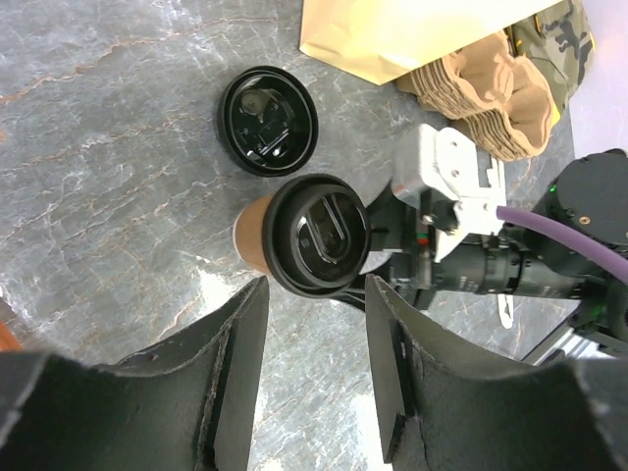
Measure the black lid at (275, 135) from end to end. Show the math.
Actual size: about 8.8 cm
Opposite edges: (241, 74), (295, 170)
Size in the image = sqrt((295 - 241)^2 + (170 - 74)^2) = 110 px
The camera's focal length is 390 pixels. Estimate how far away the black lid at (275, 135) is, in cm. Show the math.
Depth = focal length * actual size / size in the image = 390 * 8.8 / 110 = 31.2 cm
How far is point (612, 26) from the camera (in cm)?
66.9
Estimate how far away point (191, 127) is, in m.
0.31
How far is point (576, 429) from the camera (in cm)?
3.3
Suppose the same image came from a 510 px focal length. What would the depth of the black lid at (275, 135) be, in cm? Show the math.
Depth = focal length * actual size / size in the image = 510 * 8.8 / 110 = 40.8 cm
